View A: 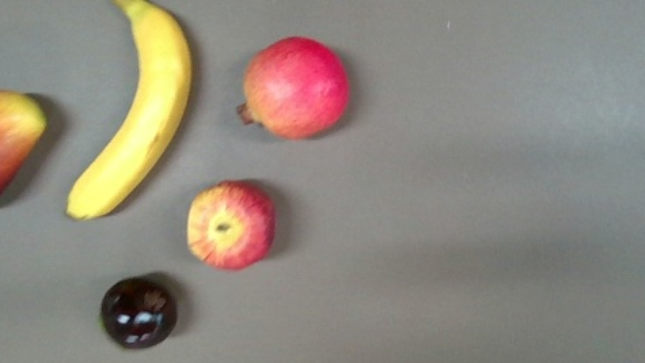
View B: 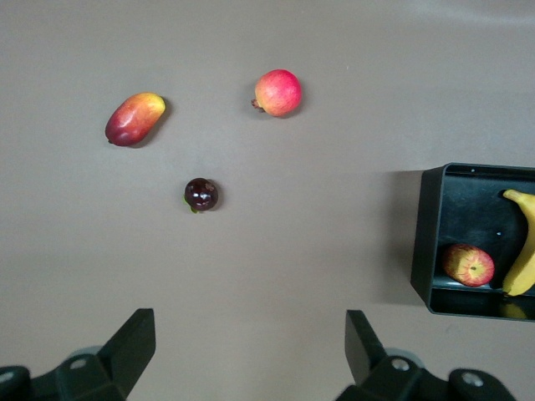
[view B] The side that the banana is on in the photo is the right.
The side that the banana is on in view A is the left.
